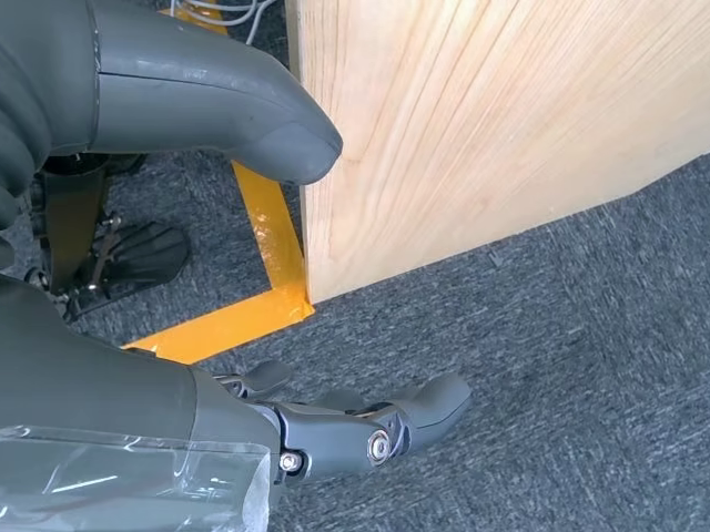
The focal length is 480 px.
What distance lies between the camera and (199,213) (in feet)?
2.592

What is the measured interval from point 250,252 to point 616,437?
67.0 cm

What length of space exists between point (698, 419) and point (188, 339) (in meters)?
0.849

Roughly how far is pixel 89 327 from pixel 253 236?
0.292 m

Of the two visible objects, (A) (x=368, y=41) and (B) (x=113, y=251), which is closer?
(A) (x=368, y=41)

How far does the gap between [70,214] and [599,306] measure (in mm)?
804

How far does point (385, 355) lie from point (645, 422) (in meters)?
0.444

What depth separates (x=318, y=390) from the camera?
75.1 cm

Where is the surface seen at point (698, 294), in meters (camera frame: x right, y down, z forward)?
(0.611, 0.051, 0.860)

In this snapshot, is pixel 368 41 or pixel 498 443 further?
pixel 498 443

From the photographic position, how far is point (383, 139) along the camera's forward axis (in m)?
0.268

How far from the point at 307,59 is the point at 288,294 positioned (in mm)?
619

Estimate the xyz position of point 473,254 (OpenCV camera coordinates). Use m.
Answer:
(0.203, -0.020, 0.831)

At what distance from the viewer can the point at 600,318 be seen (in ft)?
2.717

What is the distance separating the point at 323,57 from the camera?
0.178 meters

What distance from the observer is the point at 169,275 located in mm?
743

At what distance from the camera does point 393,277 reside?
80.5cm

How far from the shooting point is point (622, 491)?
29.96 inches

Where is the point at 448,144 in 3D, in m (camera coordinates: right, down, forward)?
(0.061, -0.079, 0.313)

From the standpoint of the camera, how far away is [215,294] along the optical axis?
0.763 m
